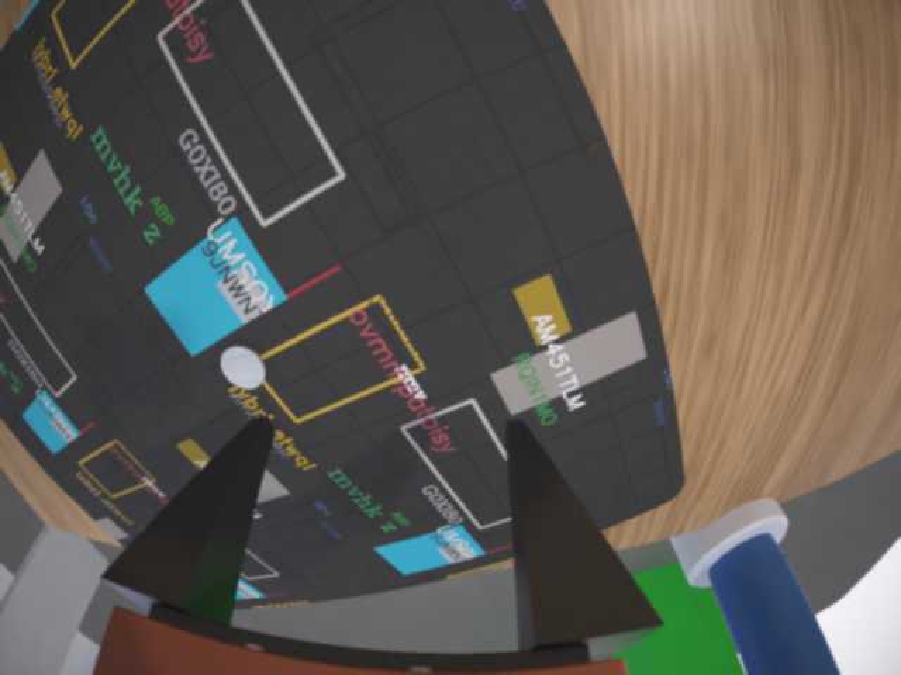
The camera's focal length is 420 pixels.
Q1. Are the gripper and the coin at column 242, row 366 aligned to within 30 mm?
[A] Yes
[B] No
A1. [B]

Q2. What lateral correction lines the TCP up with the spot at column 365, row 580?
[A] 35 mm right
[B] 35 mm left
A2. [B]

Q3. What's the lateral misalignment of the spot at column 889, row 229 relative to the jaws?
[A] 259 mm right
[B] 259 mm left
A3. [A]

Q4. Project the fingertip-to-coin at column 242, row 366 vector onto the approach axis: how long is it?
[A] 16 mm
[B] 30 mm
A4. [B]

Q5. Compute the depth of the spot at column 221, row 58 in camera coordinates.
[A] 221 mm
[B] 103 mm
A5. [B]

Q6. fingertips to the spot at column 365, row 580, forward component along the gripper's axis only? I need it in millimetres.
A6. 10 mm

